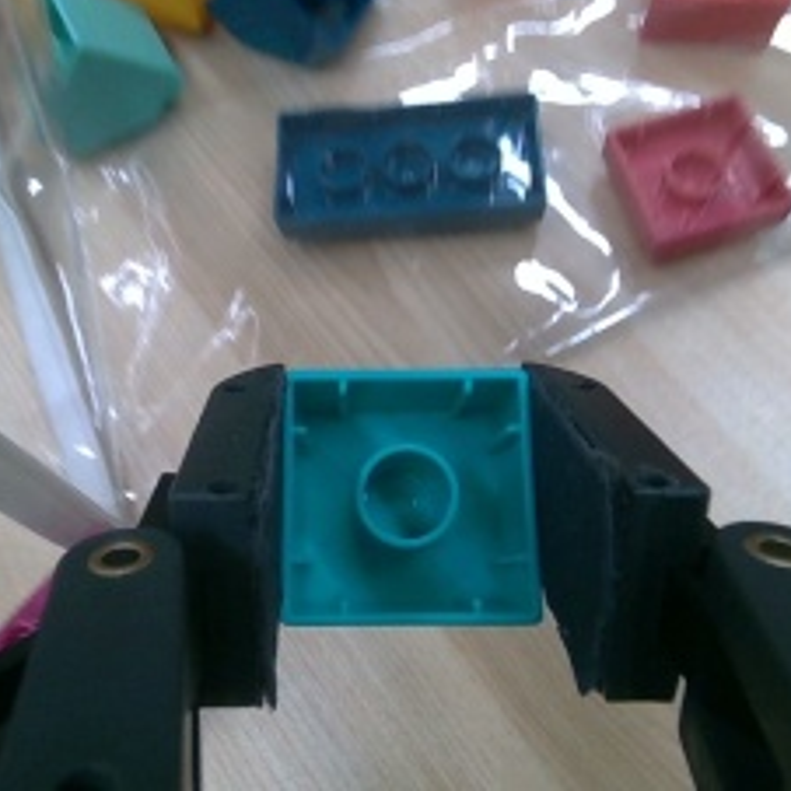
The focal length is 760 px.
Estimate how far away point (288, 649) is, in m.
0.163
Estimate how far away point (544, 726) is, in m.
0.151
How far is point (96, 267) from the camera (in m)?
0.200
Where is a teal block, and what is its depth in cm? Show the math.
Location: (407, 488)
Edges: (413, 372), (413, 621)
Apparent size = 621 - 372 = 249 px
Actual size: about 3.0 cm
Depth = focal length * actual size / apparent size = 760 * 3.0 / 249 = 9.2 cm
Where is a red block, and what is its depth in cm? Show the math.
Location: (698, 176)
Edges: (624, 200), (771, 151)
Apparent size = sqrt((771 - 624)^2 + (200 - 151)^2) = 155 px
Actual size: about 3.4 cm
Depth = focal length * actual size / apparent size = 760 * 3.4 / 155 = 16.7 cm
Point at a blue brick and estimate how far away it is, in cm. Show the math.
Location: (407, 169)
Edges: (278, 178), (540, 158)
Apparent size = sqrt((540 - 278)^2 + (178 - 158)^2) = 263 px
Actual size: about 6.4 cm
Depth = focal length * actual size / apparent size = 760 * 6.4 / 263 = 18.5 cm
